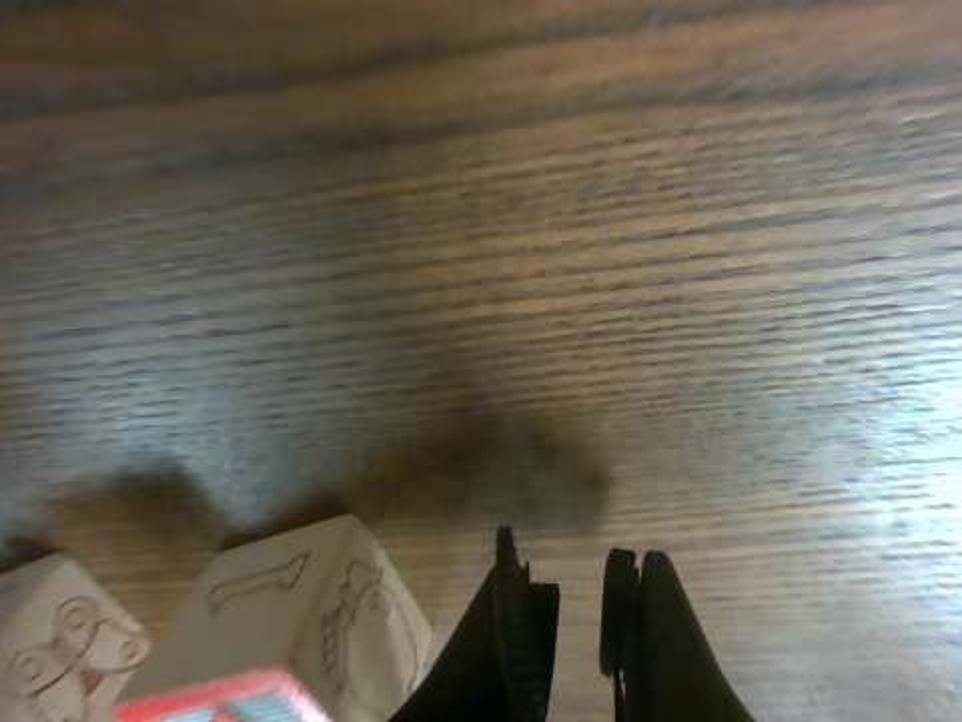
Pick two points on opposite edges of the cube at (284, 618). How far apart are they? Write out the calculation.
Real size ≈ 4.0 cm
Edge pixels: (173, 618), (423, 618)
Size in pixels = 423 - 173 = 250 px
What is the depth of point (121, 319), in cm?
9.6
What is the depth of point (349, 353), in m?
0.096
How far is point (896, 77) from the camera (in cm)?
7.6
